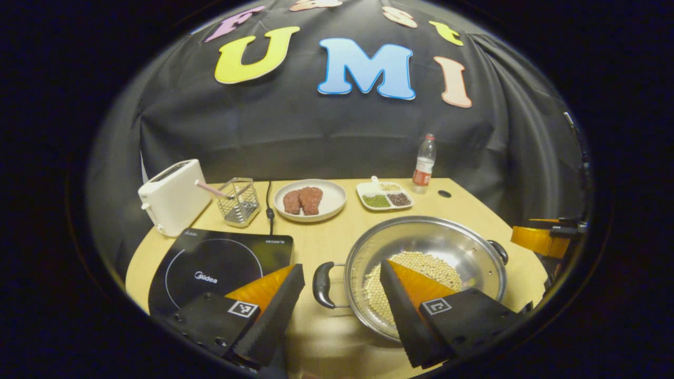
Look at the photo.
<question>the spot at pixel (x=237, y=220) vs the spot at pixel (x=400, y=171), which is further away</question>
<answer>The spot at pixel (x=400, y=171).</answer>
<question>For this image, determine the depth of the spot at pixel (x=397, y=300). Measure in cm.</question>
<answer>8.9 cm.</answer>
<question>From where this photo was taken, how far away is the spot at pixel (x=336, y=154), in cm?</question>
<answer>60.0 cm.</answer>
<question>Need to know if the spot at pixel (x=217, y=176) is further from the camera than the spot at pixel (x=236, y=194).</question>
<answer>Yes.</answer>
